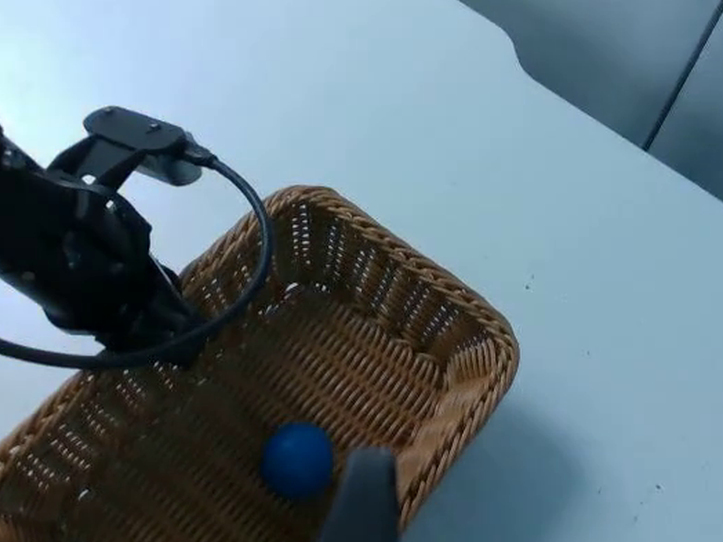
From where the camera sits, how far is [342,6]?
0.757m

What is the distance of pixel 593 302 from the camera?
0.612m

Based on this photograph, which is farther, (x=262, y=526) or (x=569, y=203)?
(x=569, y=203)

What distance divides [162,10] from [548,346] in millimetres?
440

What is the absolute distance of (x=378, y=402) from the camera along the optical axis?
1.805 feet

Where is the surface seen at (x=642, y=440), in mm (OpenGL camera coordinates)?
(184, -112, -558)

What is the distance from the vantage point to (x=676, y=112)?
72.3 centimetres

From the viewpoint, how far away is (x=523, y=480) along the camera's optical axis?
0.539 m

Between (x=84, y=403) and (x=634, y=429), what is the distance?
1.149ft

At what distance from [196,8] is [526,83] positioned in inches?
11.57

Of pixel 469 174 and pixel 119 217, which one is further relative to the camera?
pixel 469 174

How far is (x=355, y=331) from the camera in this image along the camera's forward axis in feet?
1.893

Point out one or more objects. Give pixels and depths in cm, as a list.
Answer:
- ball (298, 458): 48.7 cm
- basket (457, 304): 52.8 cm

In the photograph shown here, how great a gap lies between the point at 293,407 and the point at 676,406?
0.258m

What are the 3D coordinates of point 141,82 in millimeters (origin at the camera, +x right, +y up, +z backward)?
(-181, 156, -695)

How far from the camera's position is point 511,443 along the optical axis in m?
0.551

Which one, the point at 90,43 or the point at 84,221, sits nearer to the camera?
the point at 84,221

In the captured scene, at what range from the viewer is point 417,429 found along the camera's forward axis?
0.541 m
